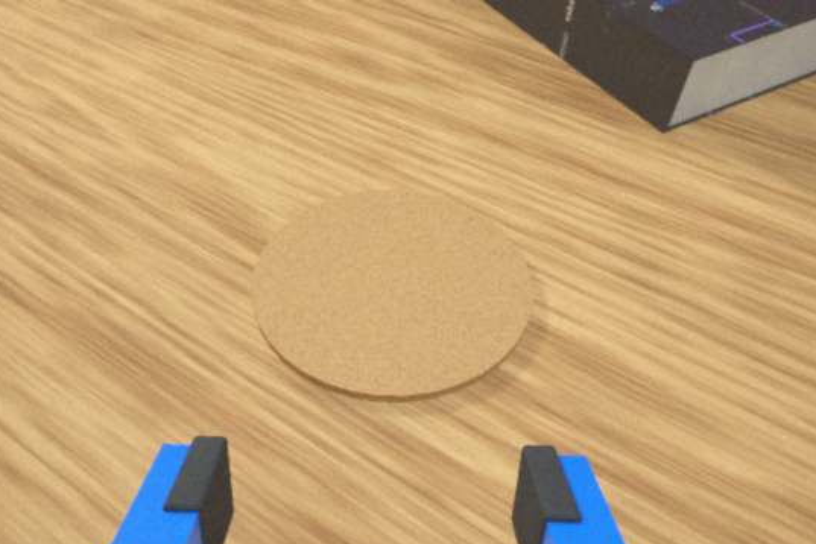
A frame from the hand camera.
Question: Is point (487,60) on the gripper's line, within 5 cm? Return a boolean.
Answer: False

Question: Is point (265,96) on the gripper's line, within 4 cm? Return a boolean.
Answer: False

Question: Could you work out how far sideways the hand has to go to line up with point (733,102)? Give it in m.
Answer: 0.167 m right.

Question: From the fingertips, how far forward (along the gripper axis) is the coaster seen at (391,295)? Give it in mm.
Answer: That'd be 108 mm.

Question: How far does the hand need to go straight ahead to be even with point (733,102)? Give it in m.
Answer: Approx. 0.227 m.

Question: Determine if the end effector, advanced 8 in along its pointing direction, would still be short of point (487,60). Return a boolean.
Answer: True

